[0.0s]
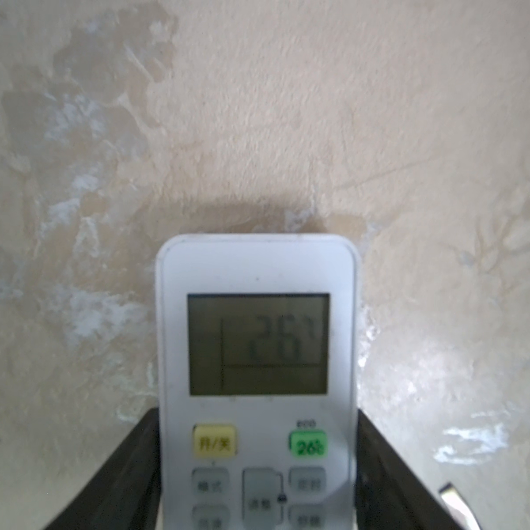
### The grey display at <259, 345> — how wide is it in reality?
Approx. 2.5 centimeters.

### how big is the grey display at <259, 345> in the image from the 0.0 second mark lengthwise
Approx. 3.7 centimeters.

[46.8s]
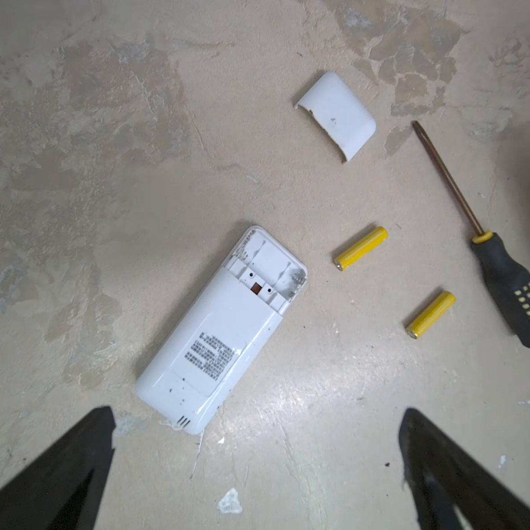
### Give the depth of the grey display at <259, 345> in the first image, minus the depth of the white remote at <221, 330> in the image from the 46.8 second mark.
-11.4 centimeters.

